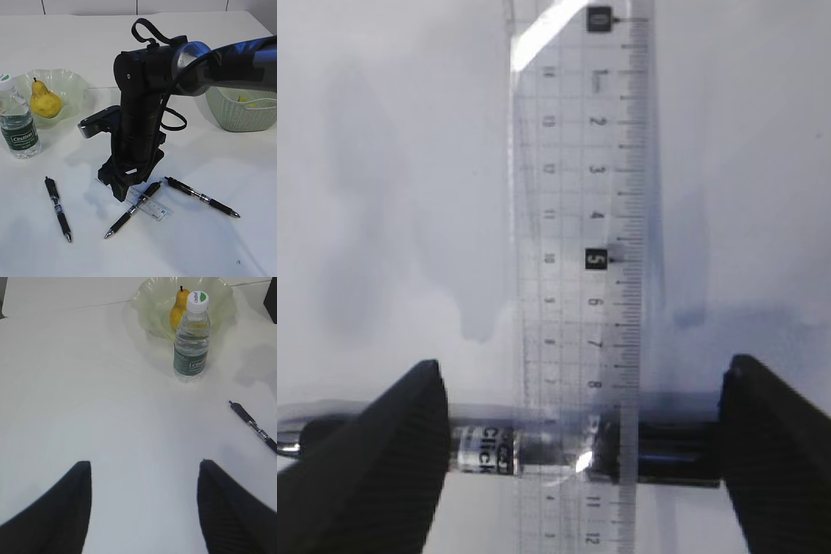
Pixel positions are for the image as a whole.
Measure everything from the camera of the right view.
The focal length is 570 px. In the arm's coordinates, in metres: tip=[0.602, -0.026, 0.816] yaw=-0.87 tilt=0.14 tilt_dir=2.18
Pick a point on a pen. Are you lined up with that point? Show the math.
Pen: pixel (491, 444)
Going straight down, the gripper lands at: (586, 340)
Gap right in the picture ≈ -0.024 m
Gap up in the picture ≈ -0.030 m
Picture right, in the arm's axes = (cos(yaw), sin(yaw)) = (cos(-0.87), sin(-0.87)) = (0.645, -0.764)
Picture up, in the arm's axes = (-sin(yaw), cos(yaw)) = (0.764, 0.645)
Move = gap right × picture right + gap up × picture up = -0.024 × (0.645, -0.764) + (-0.030) × (0.764, 0.645) = (-0.038, -0.001) m
New position = tip + move = (0.602, -0.026) + (-0.038, -0.001) = (0.564, -0.027) m
Distance to move = √((-0.038)² + (-0.001)²) = 0.038 m
Lined up (within 0.02 m)? 0.038 ≥ 0.02, so no
